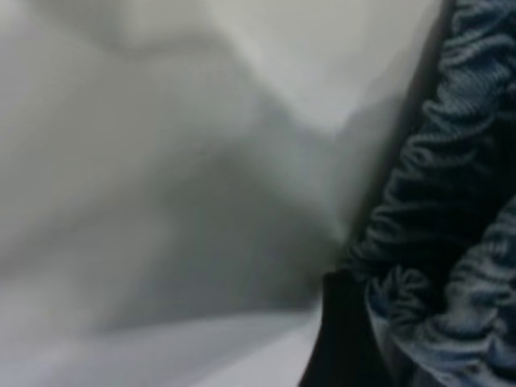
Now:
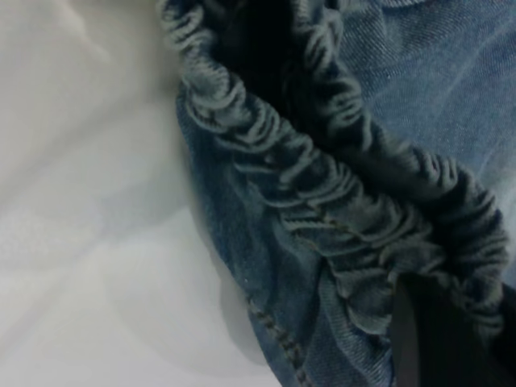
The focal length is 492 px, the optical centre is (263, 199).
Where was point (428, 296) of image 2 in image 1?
on the gripper
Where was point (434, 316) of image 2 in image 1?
on the gripper
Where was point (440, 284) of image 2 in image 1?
on the gripper
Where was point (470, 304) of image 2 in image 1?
on the gripper
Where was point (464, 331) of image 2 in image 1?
on the gripper
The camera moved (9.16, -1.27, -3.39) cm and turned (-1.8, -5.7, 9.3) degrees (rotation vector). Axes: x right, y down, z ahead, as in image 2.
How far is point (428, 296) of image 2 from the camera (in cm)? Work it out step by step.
Match in image 1: it moves with the camera, so can't triangulate
Depth ≈ 11.3 cm
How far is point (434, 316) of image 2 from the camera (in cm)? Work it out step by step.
Match in image 1: it moves with the camera, so can't triangulate
Depth ≈ 10.4 cm
